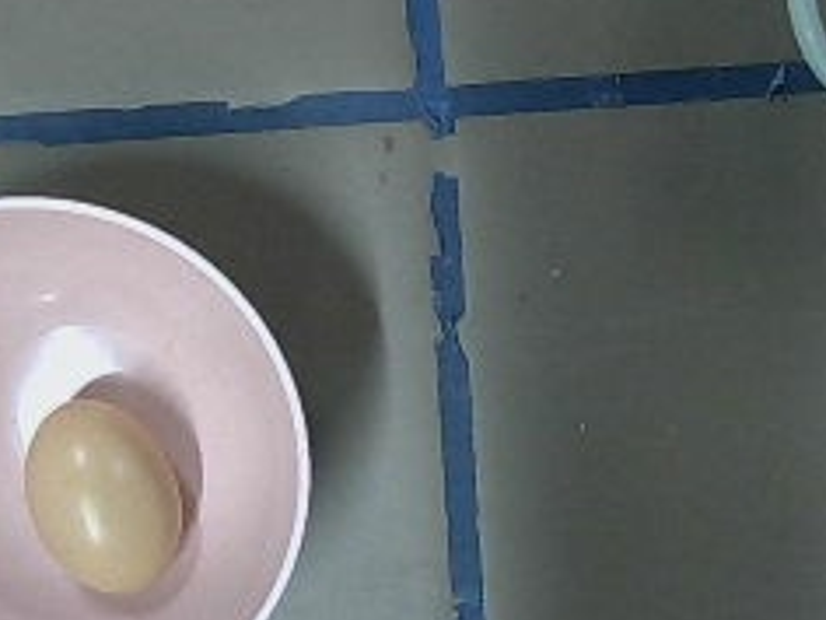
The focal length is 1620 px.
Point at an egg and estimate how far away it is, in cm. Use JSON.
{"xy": [96, 474], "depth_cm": 47.0}
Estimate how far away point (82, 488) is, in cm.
46.9
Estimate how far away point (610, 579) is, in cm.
50.6
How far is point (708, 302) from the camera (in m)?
0.497
